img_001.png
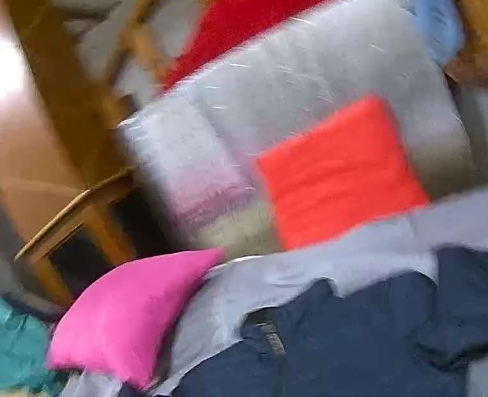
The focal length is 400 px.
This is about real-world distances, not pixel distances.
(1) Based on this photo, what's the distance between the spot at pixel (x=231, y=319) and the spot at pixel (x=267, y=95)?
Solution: 26.7 inches
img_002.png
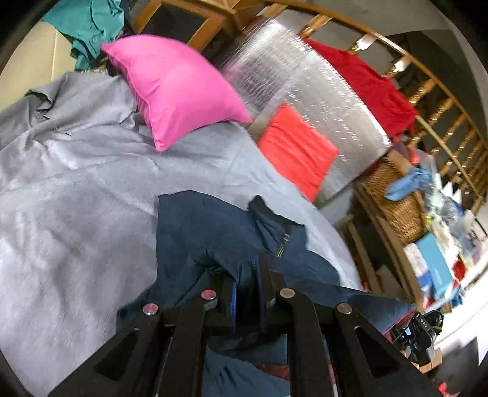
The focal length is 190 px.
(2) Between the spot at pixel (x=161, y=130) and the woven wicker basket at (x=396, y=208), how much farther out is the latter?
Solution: Approximately 14.6 inches.
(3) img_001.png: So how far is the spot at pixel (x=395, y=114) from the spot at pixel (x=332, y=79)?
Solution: ~8.3 inches
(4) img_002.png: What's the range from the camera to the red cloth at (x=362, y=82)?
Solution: I'd estimate 26.7 inches.
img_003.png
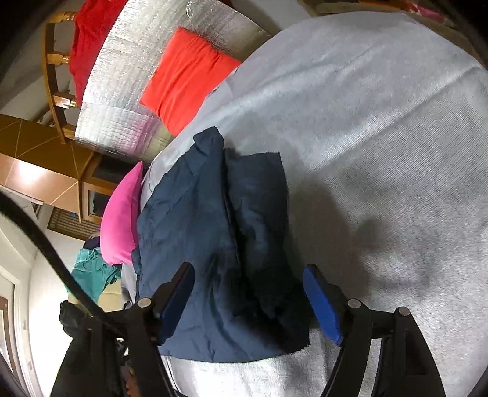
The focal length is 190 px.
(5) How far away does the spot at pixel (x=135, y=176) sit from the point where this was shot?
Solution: About 24.9 inches from the camera.
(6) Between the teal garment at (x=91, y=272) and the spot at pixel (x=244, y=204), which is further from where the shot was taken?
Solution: the teal garment at (x=91, y=272)
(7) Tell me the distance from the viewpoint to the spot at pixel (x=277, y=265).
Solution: Around 5.6 inches.
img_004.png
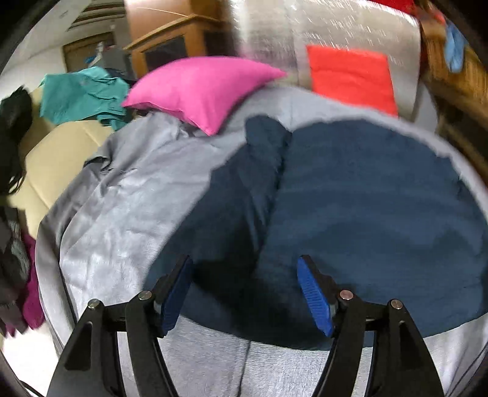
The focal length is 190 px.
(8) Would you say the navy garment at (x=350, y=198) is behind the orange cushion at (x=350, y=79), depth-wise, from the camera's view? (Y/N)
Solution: N.
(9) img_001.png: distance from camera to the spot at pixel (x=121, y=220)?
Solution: I'd estimate 50.4 inches.
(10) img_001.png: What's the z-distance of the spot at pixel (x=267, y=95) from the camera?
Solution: 46.2 inches.
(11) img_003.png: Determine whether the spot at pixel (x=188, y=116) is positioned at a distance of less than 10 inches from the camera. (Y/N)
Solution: N.
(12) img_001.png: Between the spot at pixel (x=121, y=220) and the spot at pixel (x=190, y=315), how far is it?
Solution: Close to 20.8 inches.
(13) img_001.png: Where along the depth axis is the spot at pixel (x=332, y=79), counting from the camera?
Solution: The camera is 43.5 inches from the spot at pixel (x=332, y=79).
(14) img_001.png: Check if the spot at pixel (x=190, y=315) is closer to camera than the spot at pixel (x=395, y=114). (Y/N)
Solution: Y.
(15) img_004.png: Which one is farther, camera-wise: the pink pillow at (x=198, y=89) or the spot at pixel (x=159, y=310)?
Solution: Farther: the pink pillow at (x=198, y=89)
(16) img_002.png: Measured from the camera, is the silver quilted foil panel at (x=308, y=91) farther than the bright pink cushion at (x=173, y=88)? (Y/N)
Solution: Y.
